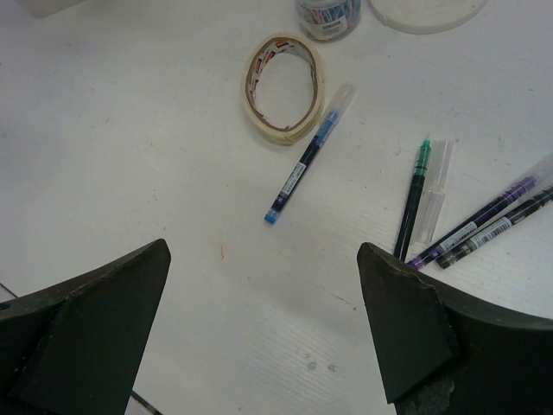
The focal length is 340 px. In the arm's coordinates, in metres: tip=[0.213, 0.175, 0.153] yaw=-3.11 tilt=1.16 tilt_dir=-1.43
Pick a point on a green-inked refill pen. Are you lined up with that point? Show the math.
Green-inked refill pen: pixel (417, 183)
Going straight down, the gripper lands at: (310, 275)
Offset right in the image ≈ 0.088 m
Offset up in the image ≈ 0.069 m
Image right, in the arm's axes = (cos(yaw), sin(yaw)) = (cos(-3.11), sin(-3.11)) = (-1.000, -0.032)
Image up, in the arm's axes = (-sin(yaw), cos(yaw)) = (0.032, -1.000)
Move = offset right · image right + offset up · image up = 0.088 · (-1.000, -0.032) + 0.069 · (0.032, -1.000) = (-0.086, -0.072) m
New position = tip + move = (0.213, 0.175) + (-0.086, -0.072) = (0.127, 0.103) m
Distance to move = √((-0.086)² + (-0.072)²) = 0.112 m
Lined up (within 0.02 m)? 0.112 ≥ 0.02, so no
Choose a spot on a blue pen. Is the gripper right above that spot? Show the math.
Blue pen: pixel (344, 95)
Going straight down, the gripper lands at: (310, 275)
Offset right in the image ≈ 0.035 m
Offset up in the image ≈ 0.158 m
Image right, in the arm's axes = (cos(yaw), sin(yaw)) = (cos(-3.11), sin(-3.11)) = (-1.000, -0.032)
Image up, in the arm's axes = (-sin(yaw), cos(yaw)) = (0.032, -1.000)
Move = offset right · image right + offset up · image up = 0.035 · (-1.000, -0.032) + 0.158 · (0.032, -1.000) = (-0.030, -0.159) m
New position = tip + move = (0.213, 0.175) + (-0.030, -0.159) = (0.183, 0.016) m
Distance to move = √((-0.030)² + (-0.159)²) = 0.162 m
Lined up (within 0.02 m)? 0.162 ≥ 0.02, so no
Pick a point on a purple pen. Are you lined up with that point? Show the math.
Purple pen: pixel (542, 170)
Going straight down, the gripper lands at: (310, 275)
Offset right in the image ≈ 0.178 m
Offset up in the image ≈ 0.074 m
Image right, in the arm's axes = (cos(yaw), sin(yaw)) = (cos(-3.11), sin(-3.11)) = (-1.000, -0.032)
Image up, in the arm's axes = (-sin(yaw), cos(yaw)) = (0.032, -1.000)
Move = offset right · image right + offset up · image up = 0.178 · (-1.000, -0.032) + 0.074 · (0.032, -1.000) = (-0.176, -0.080) m
New position = tip + move = (0.213, 0.175) + (-0.176, -0.080) = (0.037, 0.095) m
Distance to move = √((-0.176)² + (-0.080)²) = 0.193 m
Lined up (within 0.02 m)? 0.193 ≥ 0.02, so no
